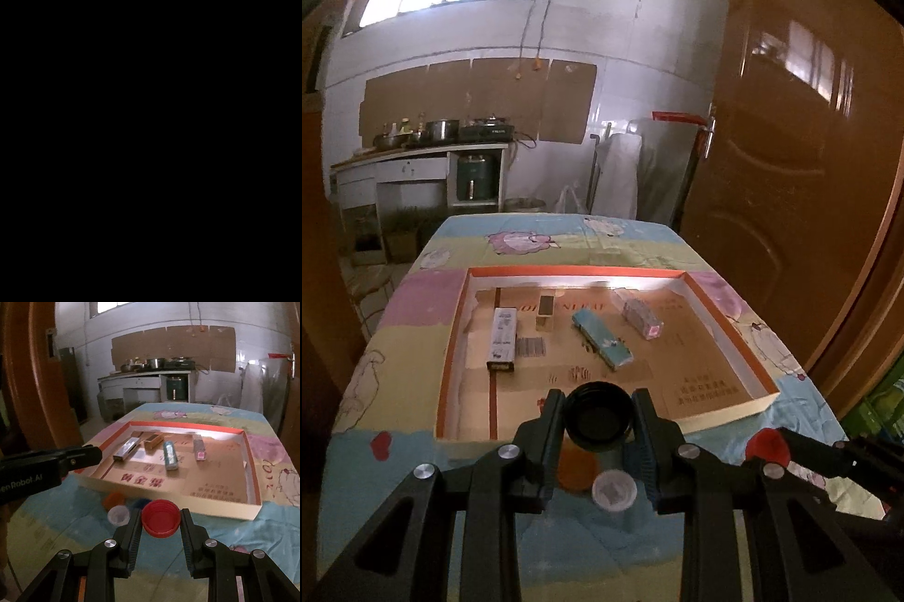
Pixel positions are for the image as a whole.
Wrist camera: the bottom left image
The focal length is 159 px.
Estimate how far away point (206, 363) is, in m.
1.626
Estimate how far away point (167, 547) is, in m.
0.173
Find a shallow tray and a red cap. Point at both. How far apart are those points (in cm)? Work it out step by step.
Shallow tray: at (216, 505), depth ≈ 18.5 cm
Red cap: at (161, 522), depth ≈ 11.5 cm
Gap in the image plane ≈ 6.8 cm
Depth gap = 18.5 - 11.5 = 7.0 cm
Total distance = sqrt(gap in the image plane^2 + depth gap^2) = sqrt(6.8^2 + 7.0^2) = 9.8 cm
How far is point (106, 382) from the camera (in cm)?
173.5
